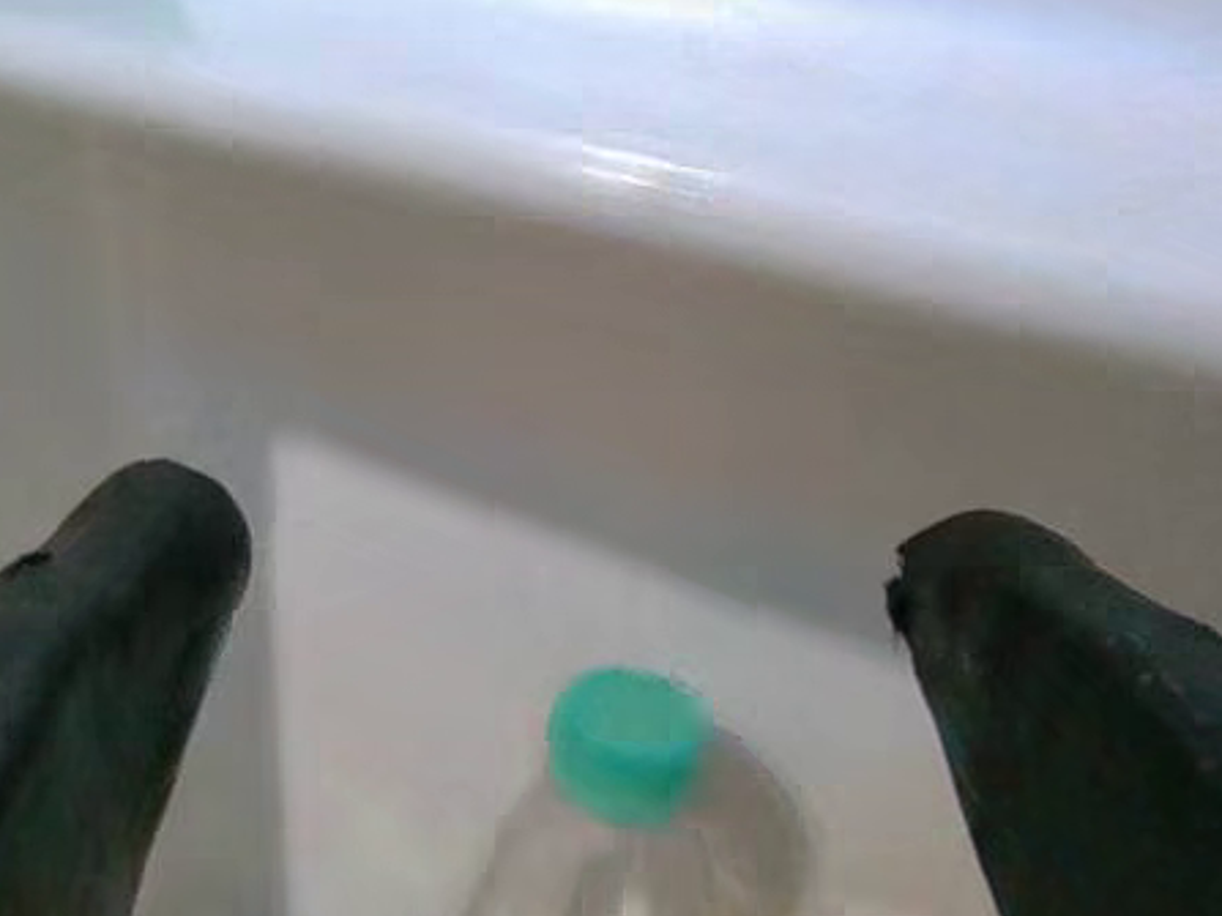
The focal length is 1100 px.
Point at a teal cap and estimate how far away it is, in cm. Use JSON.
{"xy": [624, 728], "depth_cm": 18.8}
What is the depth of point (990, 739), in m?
0.09
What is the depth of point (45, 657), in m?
0.07
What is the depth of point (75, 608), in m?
0.07
